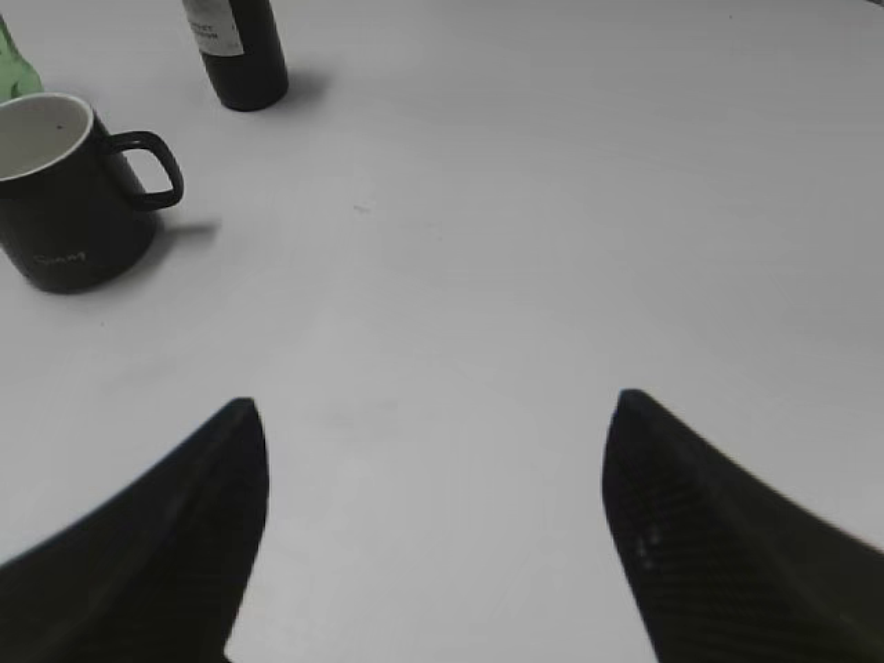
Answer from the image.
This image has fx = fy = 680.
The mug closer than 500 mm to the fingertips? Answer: yes
